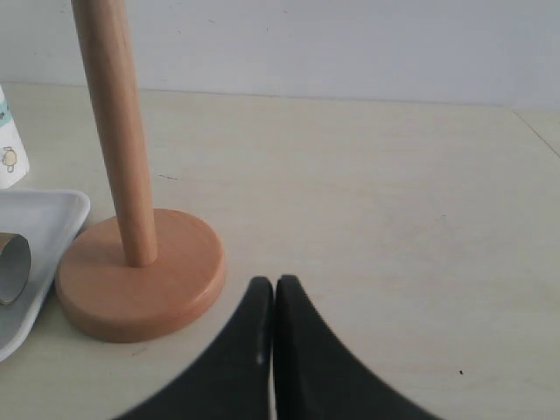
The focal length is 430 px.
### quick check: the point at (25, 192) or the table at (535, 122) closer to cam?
the point at (25, 192)

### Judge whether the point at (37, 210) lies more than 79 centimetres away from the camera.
no

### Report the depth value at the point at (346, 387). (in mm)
67 millimetres

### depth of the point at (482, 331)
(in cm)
32.4 centimetres

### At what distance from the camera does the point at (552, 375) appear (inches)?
11.6 inches

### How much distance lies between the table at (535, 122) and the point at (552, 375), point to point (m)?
0.439 metres

